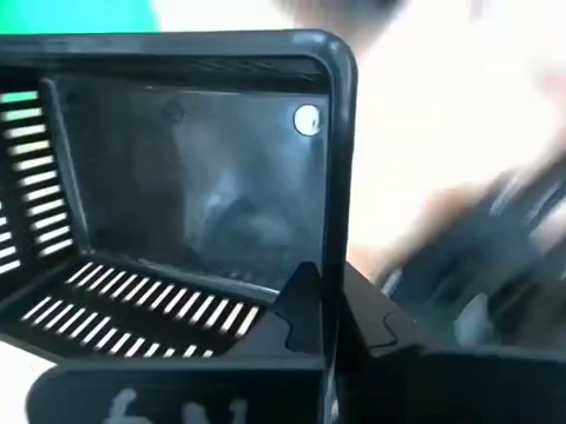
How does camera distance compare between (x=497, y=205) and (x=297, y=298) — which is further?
(x=497, y=205)

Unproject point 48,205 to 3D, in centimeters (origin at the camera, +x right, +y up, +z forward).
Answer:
(-12.1, 0.3, 19.4)

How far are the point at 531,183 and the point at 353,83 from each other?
0.328 m

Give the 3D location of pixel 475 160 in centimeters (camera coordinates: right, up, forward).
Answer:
(16.3, 4.3, 32.4)

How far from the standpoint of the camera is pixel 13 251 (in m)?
0.178

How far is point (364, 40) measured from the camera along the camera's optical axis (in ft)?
0.917

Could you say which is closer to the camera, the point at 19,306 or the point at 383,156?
the point at 19,306

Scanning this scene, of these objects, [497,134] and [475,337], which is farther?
[497,134]

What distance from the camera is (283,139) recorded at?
168 millimetres

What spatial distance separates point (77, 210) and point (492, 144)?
0.315 metres

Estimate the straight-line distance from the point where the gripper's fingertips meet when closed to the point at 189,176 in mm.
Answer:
101

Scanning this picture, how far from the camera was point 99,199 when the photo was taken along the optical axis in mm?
203

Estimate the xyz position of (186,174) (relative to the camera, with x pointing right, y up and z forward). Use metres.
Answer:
(-0.047, 0.018, 0.186)

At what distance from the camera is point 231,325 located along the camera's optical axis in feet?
0.574

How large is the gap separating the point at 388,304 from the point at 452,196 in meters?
0.281

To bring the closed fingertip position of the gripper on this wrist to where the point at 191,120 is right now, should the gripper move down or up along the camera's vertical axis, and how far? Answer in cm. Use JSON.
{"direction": "up", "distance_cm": 6.1}

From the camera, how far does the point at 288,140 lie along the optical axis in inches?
6.58

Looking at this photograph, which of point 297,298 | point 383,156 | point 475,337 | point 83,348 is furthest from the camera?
point 383,156

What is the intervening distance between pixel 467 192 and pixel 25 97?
12.65 inches

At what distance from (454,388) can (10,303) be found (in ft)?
0.664

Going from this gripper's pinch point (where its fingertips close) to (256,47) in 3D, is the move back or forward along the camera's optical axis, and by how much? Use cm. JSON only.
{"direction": "back", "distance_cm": 3.2}

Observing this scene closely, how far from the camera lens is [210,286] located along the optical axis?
0.195 metres

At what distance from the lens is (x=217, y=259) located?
0.195 m

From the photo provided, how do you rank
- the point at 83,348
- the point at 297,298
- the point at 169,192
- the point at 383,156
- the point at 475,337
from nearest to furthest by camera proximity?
the point at 297,298
the point at 83,348
the point at 169,192
the point at 475,337
the point at 383,156

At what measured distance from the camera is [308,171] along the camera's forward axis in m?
0.169

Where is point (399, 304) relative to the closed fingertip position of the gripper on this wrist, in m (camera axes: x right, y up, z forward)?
(0.090, -0.060, 0.216)

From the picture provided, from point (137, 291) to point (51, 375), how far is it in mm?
166
